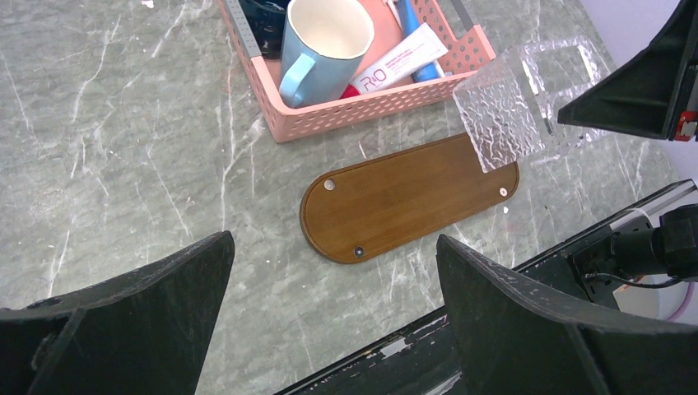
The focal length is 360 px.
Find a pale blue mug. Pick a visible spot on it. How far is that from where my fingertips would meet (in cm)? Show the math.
Where the fingertips would meet: at (333, 241), depth: about 14.9 cm
Pale blue mug: at (328, 32), depth: about 34.1 cm
Ahead = object depth - fingertip depth = 34.1 - 14.9 = 19.2 cm
Right of the fingertips: about -1.3 cm
Down from the fingertips: about -17.9 cm
Straight-line distance = sqrt(ahead^2 + right^2 + down^2) = sqrt(19.2^2 + (-1.3)^2 + (-17.9)^2) = 26.3 cm
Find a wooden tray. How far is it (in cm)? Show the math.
Location: (388, 199)
Edges: (392, 154), (424, 235)
Size in the image = sqrt((424 - 392)^2 + (235 - 154)^2) = 87 px
True size: about 10.0 cm
Distance from the camera = focal length * true size / size in the image = 360 * 10.0 / 87 = 41.4 cm
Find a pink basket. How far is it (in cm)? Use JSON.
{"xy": [294, 123], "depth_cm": 35.0}
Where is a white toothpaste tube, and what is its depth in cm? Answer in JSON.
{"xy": [420, 48], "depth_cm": 44.9}
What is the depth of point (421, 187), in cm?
41.5
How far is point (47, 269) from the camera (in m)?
0.296
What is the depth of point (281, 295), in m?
0.354
